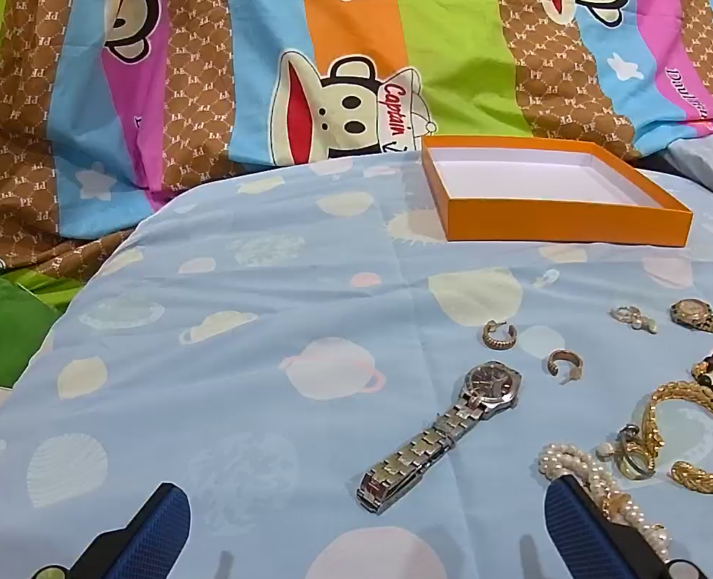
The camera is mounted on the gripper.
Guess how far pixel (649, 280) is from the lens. About 24.9 centimeters
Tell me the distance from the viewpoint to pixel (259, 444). About 17.5 centimeters
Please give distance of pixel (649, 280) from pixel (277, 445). About 25.0 centimeters
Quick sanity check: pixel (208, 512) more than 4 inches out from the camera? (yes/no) Yes
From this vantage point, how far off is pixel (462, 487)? About 14.9 centimeters
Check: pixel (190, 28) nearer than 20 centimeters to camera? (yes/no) No
